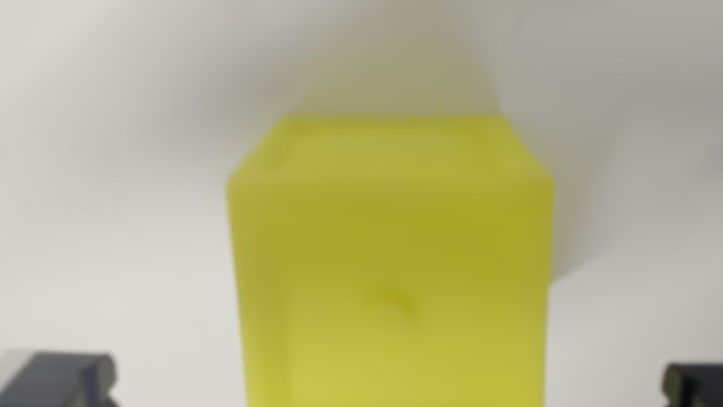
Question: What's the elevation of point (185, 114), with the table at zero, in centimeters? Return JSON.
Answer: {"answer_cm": 0.0}

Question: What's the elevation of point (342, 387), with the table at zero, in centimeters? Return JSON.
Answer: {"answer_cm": 5.2}

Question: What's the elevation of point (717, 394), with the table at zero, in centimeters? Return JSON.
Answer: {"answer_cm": 7.5}

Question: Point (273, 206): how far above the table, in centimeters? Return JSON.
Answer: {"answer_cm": 5.3}

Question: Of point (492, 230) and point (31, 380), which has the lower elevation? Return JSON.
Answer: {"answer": "point (492, 230)"}

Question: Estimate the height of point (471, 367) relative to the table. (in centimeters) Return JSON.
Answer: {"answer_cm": 5.3}

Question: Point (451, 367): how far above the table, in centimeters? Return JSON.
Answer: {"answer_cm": 5.3}

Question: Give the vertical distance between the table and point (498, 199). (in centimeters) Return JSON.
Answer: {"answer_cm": 5.3}

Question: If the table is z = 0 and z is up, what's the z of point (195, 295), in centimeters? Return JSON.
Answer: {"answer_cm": 0.0}

